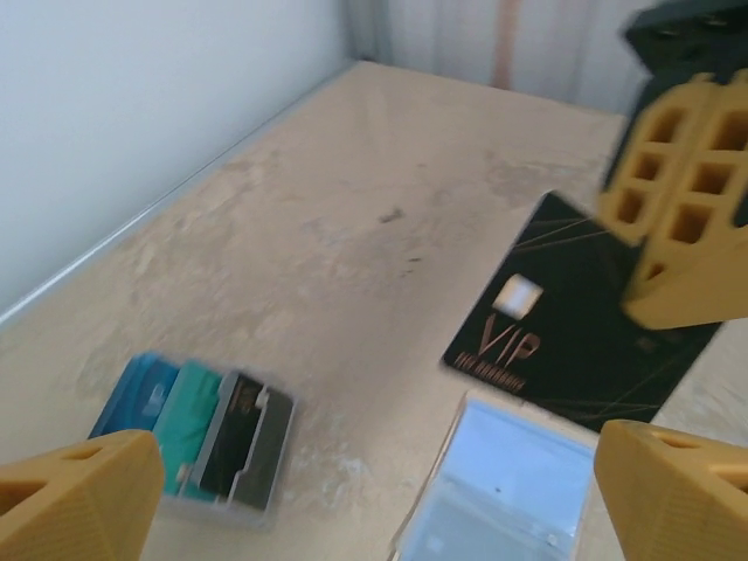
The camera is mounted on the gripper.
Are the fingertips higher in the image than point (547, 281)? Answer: no
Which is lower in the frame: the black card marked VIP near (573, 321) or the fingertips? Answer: the fingertips
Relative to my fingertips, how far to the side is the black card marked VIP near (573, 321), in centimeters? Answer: right: 5.7 centimeters
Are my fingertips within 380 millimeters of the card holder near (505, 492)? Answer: yes
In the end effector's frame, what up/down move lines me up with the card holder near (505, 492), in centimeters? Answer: down: 20.5 centimeters
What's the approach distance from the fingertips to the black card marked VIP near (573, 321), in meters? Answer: about 0.041 meters
